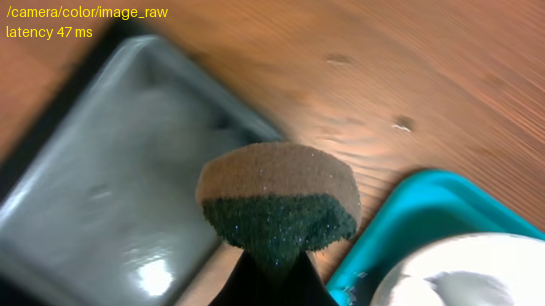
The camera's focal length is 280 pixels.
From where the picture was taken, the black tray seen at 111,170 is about 25.4 centimetres away.
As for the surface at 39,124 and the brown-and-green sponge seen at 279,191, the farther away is the surface at 39,124.
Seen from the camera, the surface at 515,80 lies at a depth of 26.9 centimetres.
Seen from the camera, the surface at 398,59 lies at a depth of 26.3 centimetres.
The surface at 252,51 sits 25.7 centimetres from the camera.
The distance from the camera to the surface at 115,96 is 24.9 centimetres.
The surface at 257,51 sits 25.7 centimetres from the camera.
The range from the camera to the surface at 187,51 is 25.5 centimetres.
